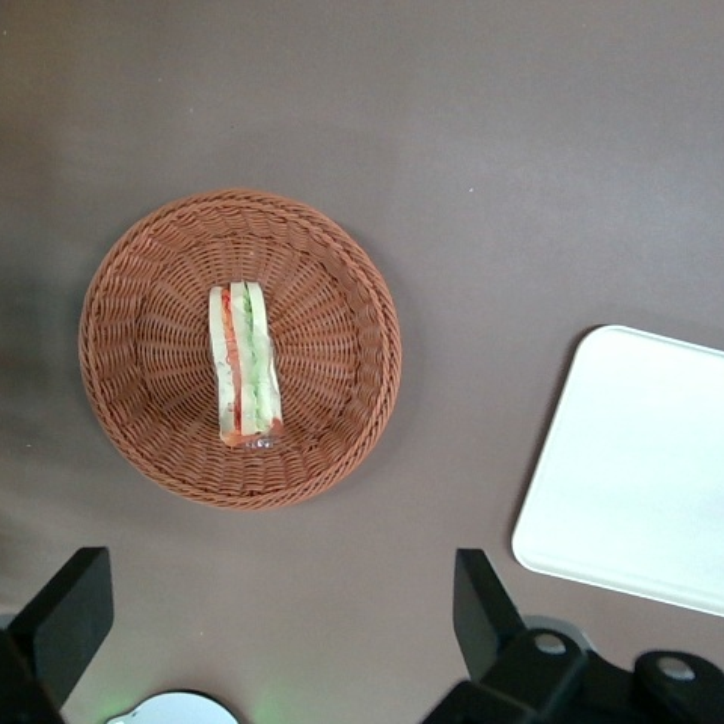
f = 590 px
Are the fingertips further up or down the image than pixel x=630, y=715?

The fingertips are further up in the image.

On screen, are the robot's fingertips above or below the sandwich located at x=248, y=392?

In the image, the robot's fingertips are below the sandwich located at x=248, y=392.

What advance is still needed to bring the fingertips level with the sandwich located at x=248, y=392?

0.350 m along the approach axis.

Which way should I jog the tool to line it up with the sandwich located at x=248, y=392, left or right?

Left, that's it.

